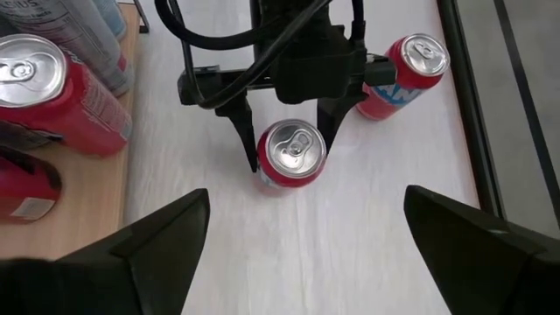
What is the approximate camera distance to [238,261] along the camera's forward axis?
0.339 m

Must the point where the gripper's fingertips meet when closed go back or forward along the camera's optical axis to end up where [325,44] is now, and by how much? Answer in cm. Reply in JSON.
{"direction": "forward", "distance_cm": 7.2}

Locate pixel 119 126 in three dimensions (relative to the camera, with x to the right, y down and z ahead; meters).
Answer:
(-0.151, -0.030, 0.269)

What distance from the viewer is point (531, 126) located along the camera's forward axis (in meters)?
1.551

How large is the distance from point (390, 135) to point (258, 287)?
274 mm

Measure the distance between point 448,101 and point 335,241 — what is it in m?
0.285

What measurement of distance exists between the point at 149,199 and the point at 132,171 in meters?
0.039

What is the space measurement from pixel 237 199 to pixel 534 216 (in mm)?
1725

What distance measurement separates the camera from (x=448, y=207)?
0.084 metres

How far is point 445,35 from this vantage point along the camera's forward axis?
471 mm

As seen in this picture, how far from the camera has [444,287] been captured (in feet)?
0.282

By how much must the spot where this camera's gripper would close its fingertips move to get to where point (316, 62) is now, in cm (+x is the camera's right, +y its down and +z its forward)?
(1.3, -7.8, 6.9)

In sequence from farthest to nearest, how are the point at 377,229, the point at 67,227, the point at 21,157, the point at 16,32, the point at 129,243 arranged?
the point at 377,229
the point at 67,227
the point at 21,157
the point at 16,32
the point at 129,243

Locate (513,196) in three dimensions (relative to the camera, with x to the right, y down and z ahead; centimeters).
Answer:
(118.4, 19.5, 142.5)

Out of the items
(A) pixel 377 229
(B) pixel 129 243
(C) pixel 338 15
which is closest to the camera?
(B) pixel 129 243

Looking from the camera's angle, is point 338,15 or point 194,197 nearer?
point 194,197

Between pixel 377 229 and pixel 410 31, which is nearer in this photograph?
pixel 377 229

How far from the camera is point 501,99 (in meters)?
1.556

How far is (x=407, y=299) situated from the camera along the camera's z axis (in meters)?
0.361

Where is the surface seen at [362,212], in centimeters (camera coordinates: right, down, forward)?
(11.2, 7.2, 37.9)

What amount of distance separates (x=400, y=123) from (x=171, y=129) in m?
0.322

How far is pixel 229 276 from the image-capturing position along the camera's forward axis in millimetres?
333

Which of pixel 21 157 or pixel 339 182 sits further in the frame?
pixel 339 182

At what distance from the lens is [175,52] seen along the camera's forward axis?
0.387 m

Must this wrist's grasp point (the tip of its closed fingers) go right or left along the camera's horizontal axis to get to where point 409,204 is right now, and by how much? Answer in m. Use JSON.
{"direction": "right", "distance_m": 0.037}

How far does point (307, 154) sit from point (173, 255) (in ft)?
0.630

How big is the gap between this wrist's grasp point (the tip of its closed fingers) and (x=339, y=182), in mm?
284
